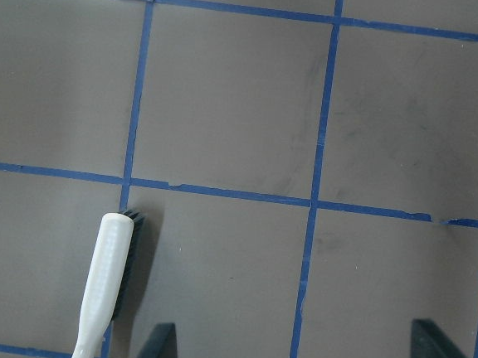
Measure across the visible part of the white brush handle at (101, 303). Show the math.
Actual size ≈ 3.6 cm
Edges: (83, 299), (113, 307)
Size in pixels = √((113 − 83)² + (307 − 299)²) = 31 px
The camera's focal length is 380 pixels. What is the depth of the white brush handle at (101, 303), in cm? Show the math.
Depth = focal length × actual size ÷ size in pixels = 380 × 3.6 ÷ 31 = 44.1 cm
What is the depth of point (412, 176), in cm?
49.5
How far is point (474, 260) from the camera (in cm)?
49.6
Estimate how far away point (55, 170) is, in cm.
49.7
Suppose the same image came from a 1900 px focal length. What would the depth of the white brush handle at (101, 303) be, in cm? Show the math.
Depth = focal length × actual size ÷ size in pixels = 1900 × 3.6 ÷ 31 = 220.6 cm
